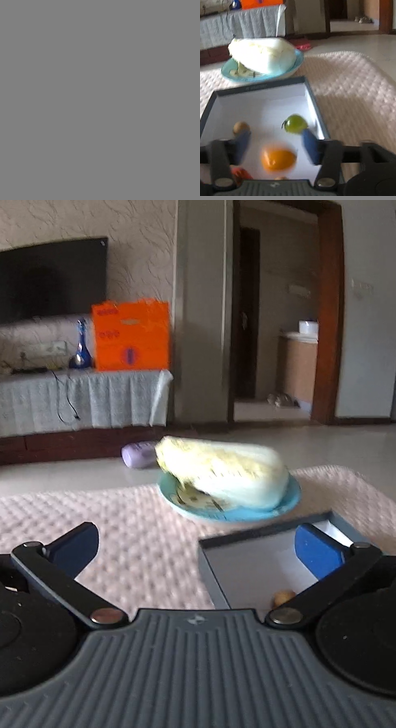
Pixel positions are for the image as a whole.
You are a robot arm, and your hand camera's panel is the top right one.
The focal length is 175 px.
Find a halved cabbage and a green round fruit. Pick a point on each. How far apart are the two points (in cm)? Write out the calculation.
Halved cabbage: pixel (263, 55), depth ~ 36.2 cm
Green round fruit: pixel (295, 124), depth ~ 23.8 cm
Gap across the image ~ 13.0 cm
Depth gap = 36.2 - 23.8 = 12.4 cm
Distance = sqrt(gap across the image**2 + depth gap**2) = sqrt(13.0**2 + 12.4**2) = 18.0 cm
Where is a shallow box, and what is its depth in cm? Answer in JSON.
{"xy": [263, 86], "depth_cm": 31.4}
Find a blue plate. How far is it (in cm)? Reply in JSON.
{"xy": [297, 62], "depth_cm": 38.8}
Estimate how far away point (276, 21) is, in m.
1.575
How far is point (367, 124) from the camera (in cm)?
23.8
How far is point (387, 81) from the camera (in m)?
0.321
